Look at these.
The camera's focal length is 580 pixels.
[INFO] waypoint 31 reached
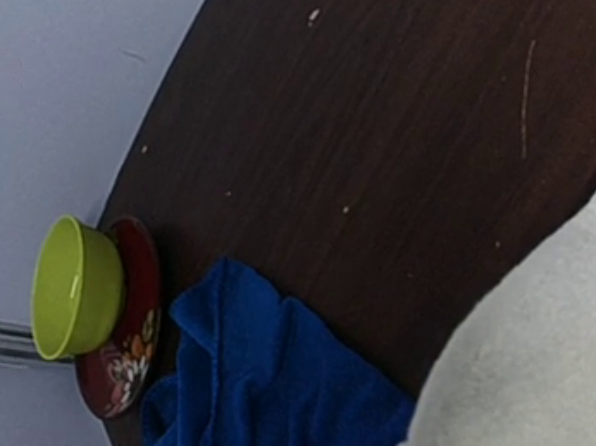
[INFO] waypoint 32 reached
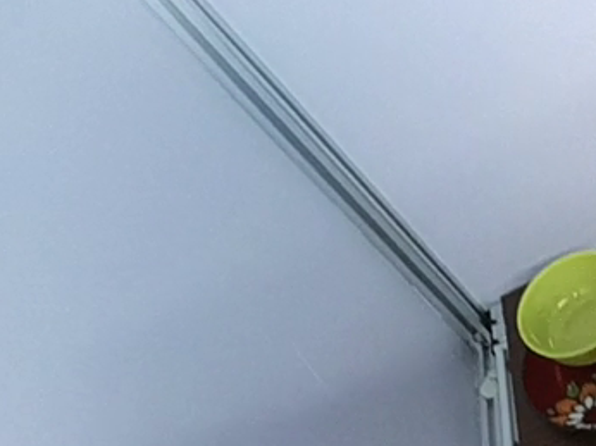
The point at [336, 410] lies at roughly 40.9 cm from the camera.
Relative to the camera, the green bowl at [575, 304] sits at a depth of 50.4 cm.
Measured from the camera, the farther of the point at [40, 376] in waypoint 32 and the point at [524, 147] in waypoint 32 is the point at [524, 147] in waypoint 32.
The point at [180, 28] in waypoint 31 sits 49.6 cm from the camera.
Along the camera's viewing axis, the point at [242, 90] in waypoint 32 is 50.2 cm out.
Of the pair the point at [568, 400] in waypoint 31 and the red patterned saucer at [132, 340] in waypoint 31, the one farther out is the red patterned saucer at [132, 340] in waypoint 31.
